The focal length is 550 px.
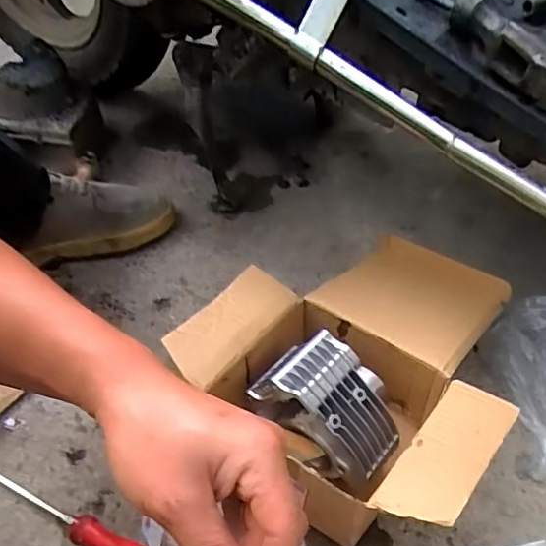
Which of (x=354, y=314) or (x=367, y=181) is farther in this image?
(x=367, y=181)

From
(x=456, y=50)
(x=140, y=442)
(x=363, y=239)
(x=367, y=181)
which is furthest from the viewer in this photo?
(x=367, y=181)

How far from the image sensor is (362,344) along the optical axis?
54.1cm

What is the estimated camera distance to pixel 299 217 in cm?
82.0

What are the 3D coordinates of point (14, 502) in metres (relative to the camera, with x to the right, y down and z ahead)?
(-0.250, 0.226, 0.537)

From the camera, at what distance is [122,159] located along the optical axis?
965 mm

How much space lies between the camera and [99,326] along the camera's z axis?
12.27 inches

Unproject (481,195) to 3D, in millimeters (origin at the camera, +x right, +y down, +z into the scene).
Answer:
(294, -103, 782)

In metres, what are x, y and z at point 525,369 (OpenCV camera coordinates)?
(0.280, 0.106, 0.575)

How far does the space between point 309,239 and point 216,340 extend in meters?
0.310

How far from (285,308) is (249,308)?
0.035m

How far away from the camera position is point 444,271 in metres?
0.601

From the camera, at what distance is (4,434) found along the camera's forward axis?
59.6cm

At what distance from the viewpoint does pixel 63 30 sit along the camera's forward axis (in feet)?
3.320

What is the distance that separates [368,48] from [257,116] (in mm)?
507

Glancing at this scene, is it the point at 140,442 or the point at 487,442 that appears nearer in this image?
the point at 140,442

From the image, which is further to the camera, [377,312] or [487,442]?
[377,312]

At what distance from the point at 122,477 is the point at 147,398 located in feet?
0.131

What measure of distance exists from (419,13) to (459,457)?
372mm

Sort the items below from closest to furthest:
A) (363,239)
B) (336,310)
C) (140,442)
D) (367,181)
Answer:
(140,442) → (336,310) → (363,239) → (367,181)

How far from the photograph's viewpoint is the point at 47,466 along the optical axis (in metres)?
0.565

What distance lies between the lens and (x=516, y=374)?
0.569m

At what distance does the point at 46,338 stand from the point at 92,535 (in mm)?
280
